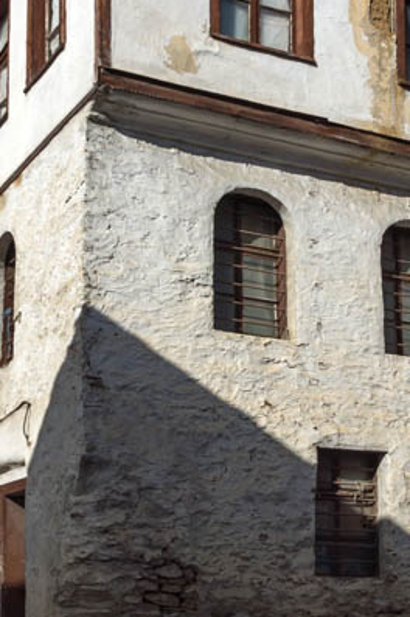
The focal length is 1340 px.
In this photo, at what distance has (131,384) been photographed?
11.4m

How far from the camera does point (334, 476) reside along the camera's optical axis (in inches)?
497

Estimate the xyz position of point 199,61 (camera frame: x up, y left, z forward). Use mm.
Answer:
(2273, 51, 12227)

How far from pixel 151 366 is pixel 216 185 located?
72.7 inches

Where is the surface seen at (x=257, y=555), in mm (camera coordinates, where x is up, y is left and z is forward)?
(-2137, -454, 11834)

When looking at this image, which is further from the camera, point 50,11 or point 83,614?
point 50,11

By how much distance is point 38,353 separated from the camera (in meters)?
12.5

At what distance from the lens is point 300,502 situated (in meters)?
12.2

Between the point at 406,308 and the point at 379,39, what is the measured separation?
2750 mm

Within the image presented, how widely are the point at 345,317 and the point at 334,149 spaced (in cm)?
163

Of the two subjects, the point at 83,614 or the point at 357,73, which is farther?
the point at 357,73

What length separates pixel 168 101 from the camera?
1189 cm

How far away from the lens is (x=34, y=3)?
13647 millimetres

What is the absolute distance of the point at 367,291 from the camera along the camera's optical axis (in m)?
13.0

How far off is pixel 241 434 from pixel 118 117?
300 centimetres

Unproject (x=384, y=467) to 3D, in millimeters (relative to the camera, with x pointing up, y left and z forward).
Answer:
(-1493, -1698, 12809)

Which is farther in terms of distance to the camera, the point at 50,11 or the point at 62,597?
the point at 50,11

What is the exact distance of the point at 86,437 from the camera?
11.2 metres

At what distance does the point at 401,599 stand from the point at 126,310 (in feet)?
12.5

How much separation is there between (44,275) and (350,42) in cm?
386

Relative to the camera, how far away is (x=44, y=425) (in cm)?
1228
